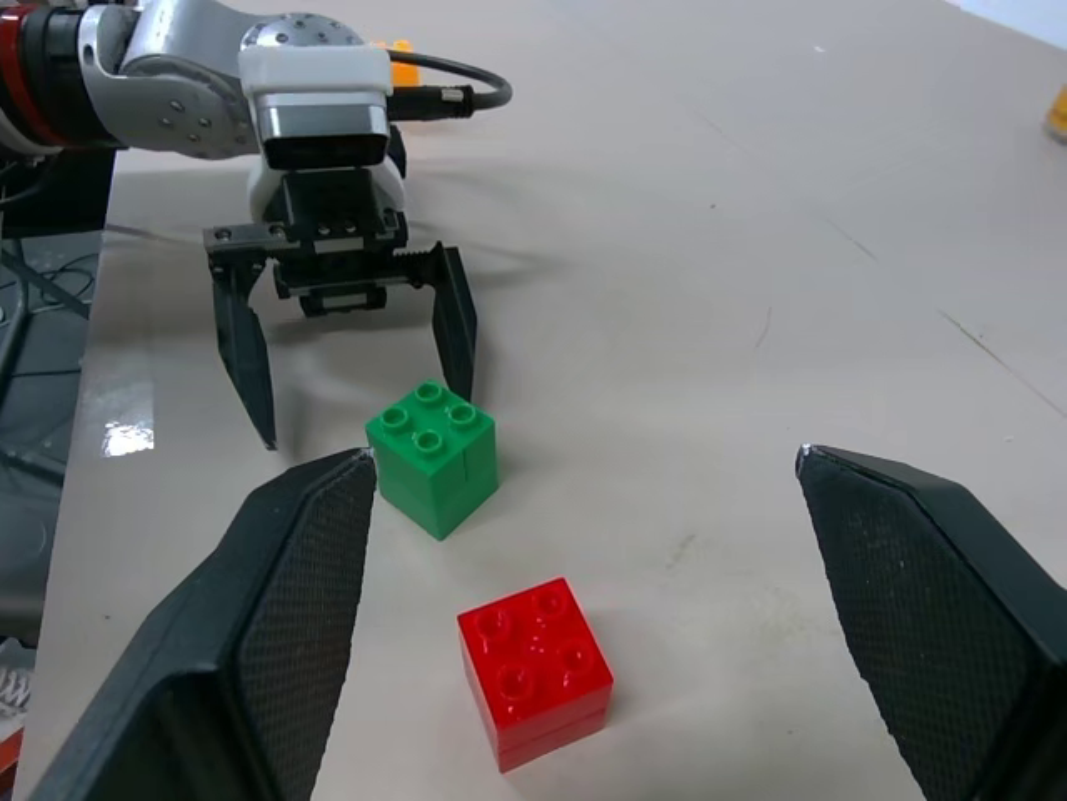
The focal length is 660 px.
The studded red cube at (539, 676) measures 3.2 centimeters across.
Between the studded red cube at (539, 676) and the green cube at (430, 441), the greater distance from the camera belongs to the green cube.
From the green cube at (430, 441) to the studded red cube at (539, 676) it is 7.9 centimeters.
